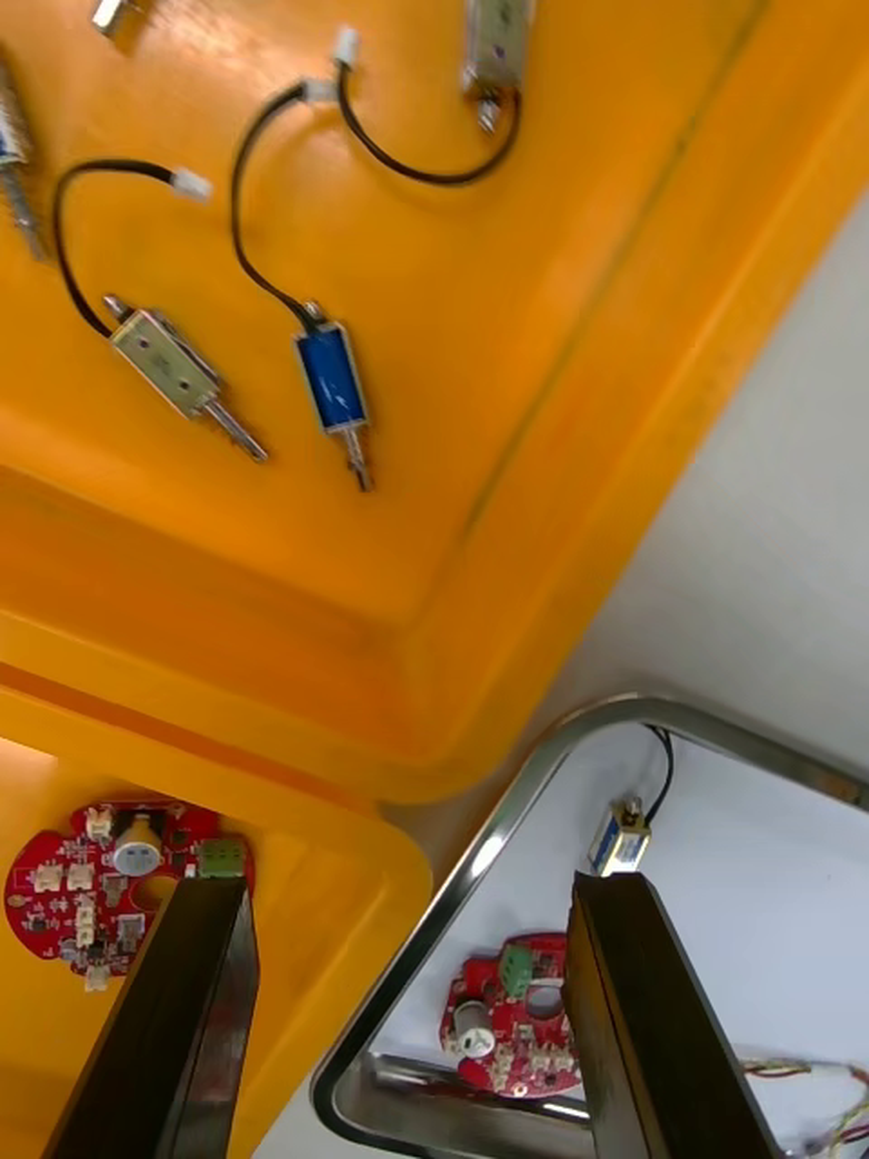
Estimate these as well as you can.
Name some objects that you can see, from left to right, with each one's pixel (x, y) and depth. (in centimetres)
1. red circuit board: [66, 899], 26.7 cm
2. blue solenoid: [324, 352], 20.1 cm
3. orange plastic bin: [339, 890], 23.9 cm
4. silver metal tray: [366, 1094], 32.2 cm
5. red circuit board: [531, 1054], 32.6 cm
6. orange plastic bin: [544, 346], 21.9 cm

